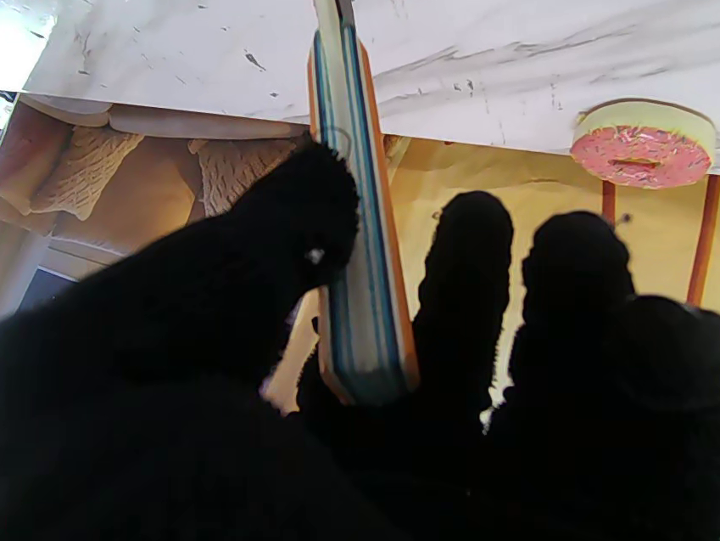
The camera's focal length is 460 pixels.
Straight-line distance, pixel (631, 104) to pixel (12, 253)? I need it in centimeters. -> About 101.8 cm.
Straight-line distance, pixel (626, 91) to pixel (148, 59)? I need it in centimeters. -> About 45.0 cm.
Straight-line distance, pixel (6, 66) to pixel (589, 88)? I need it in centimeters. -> About 71.6 cm.
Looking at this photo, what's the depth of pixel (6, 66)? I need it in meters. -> Around 0.628 m.
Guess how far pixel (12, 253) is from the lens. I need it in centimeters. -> I'd say 88.8 cm.
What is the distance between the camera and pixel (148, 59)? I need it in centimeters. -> Approximately 48.8 cm.
